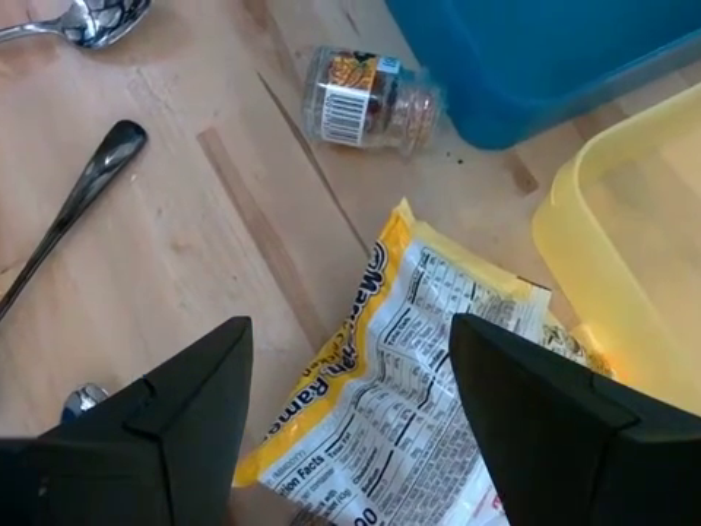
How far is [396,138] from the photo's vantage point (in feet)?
0.689

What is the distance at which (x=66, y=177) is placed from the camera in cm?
23.4

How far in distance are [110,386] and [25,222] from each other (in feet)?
0.314

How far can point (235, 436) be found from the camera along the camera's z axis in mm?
88

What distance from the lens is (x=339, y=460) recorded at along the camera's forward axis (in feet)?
0.562

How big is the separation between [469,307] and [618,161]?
0.113 meters

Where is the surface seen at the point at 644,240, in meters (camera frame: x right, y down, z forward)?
(0.135, -0.010, 0.228)

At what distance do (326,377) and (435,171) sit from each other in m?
0.112

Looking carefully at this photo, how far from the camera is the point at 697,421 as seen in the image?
67mm

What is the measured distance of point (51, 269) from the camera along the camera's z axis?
0.227m

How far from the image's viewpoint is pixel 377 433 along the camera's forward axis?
16.7 cm

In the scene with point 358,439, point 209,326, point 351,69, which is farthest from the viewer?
point 209,326

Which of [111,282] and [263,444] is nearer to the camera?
[263,444]

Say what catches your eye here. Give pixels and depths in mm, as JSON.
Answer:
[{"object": "yellow noodle packet", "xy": [414, 395], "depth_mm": 167}, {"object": "yellow tray", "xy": [669, 250], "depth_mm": 227}]

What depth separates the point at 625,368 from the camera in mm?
200

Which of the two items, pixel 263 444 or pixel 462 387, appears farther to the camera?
pixel 263 444

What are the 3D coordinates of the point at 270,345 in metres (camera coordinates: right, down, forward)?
(-0.038, 0.039, 0.221)

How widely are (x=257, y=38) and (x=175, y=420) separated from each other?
9.15 inches
